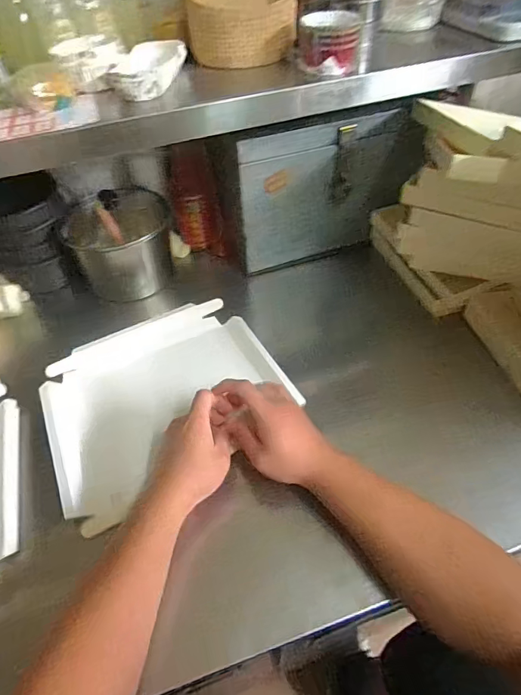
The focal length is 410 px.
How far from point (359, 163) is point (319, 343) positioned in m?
0.490

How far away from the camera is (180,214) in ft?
2.550

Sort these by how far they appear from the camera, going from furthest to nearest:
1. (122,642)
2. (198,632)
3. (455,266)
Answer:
(455,266)
(198,632)
(122,642)

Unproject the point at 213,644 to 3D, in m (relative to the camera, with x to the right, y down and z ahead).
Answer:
(-0.056, 0.355, 0.493)

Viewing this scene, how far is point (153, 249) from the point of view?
73.4 cm

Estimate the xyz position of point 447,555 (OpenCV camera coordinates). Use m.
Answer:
(0.177, 0.197, 0.401)

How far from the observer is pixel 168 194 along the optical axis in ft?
2.511

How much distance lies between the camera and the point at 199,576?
0.524m

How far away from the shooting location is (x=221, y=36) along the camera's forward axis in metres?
0.553

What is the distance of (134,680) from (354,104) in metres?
0.735

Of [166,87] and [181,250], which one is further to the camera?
[181,250]

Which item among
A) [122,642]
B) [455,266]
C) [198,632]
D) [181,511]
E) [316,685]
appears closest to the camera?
[122,642]

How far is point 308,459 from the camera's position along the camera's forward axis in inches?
17.66

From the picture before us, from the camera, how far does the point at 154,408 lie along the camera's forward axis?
1.903 ft

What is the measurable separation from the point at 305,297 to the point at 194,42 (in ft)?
1.996

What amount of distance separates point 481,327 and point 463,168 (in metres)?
0.268

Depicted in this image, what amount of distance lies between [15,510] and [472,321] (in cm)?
69.2

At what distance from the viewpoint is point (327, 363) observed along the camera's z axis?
1063mm

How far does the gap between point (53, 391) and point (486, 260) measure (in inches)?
25.40

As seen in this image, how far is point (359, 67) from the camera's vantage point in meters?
0.669

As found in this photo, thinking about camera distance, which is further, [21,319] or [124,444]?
[21,319]

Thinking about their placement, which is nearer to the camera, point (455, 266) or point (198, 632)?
point (198, 632)

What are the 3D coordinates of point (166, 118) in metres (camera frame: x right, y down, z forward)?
(-0.162, -0.392, 0.700)
